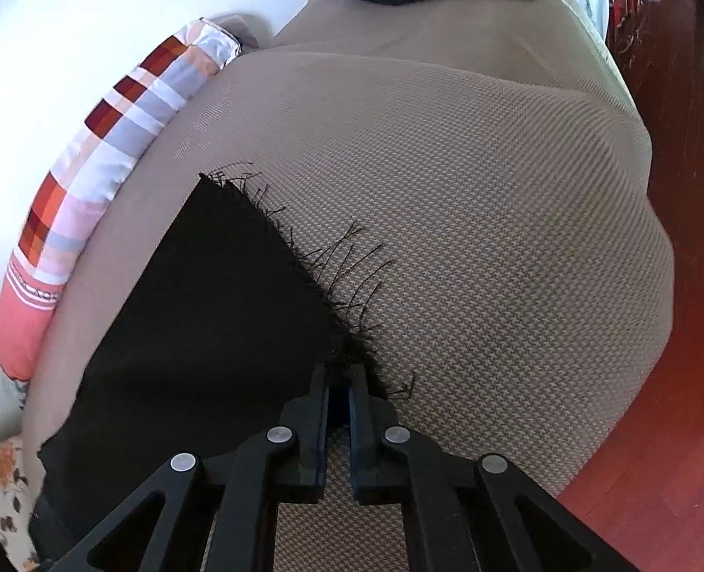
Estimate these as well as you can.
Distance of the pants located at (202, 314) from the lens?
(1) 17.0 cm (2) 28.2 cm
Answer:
(1)
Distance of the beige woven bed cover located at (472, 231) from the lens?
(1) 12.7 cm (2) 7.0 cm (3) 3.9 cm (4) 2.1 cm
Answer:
(1)
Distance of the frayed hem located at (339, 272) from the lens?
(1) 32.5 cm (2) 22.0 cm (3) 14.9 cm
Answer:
(3)
